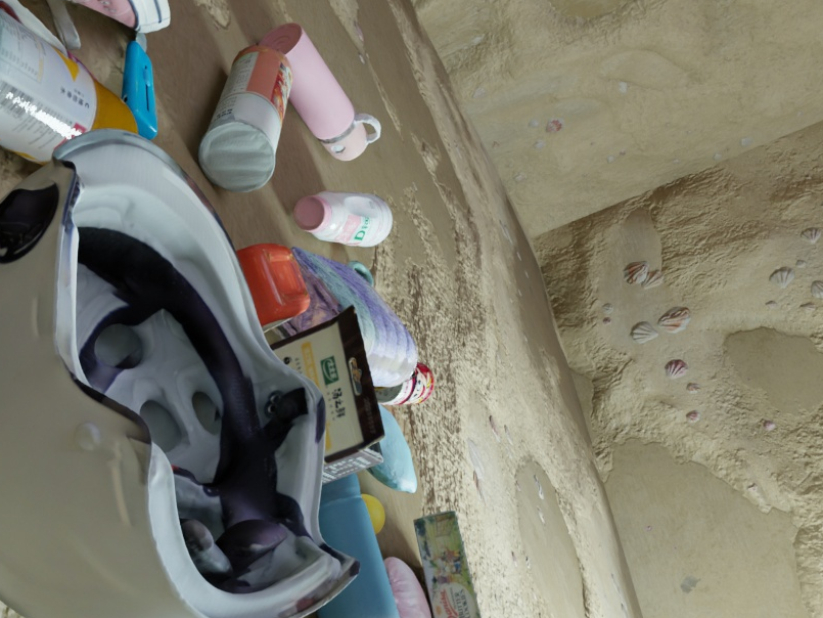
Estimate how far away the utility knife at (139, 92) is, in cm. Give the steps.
Edge pixels: (138, 32), (147, 139)
True size across the line of sight ≈ 8.9 cm
Size in the image = √((147 - 138)² + (139 - 32)²) = 107 px
Focal length ≈ 940 px
Distance from the camera = focal length × true size / size in the image = 940 × 8.9 / 107 = 78.2 cm
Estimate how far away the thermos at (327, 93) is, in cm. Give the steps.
Edge pixels: (266, 33), (363, 152)
True size across the line of sight ≈ 19.9 cm
Size in the image = √((363 - 266)² + (152 - 33)²) = 154 px
Distance from the camera = focal length × true size / size in the image = 940 × 19.9 / 154 = 121.5 cm
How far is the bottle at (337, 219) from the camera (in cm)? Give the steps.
Edge pixels: (293, 215), (393, 222)
True size across the line of sight ≈ 12.0 cm
Size in the image = √((393 - 293)² + (222 - 215)²) = 100 px
Distance from the camera = focal length × true size / size in the image = 940 × 12.0 / 100 = 112.8 cm
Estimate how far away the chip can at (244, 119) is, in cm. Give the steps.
Edge pixels: (272, 49), (225, 190)
True size across the line of sight ≈ 14.9 cm
Size in the image = √((272 - 225)² + (190 - 49)²) = 149 px
Distance from the camera = focal length × true size / size in the image = 940 × 14.9 / 149 = 94.0 cm
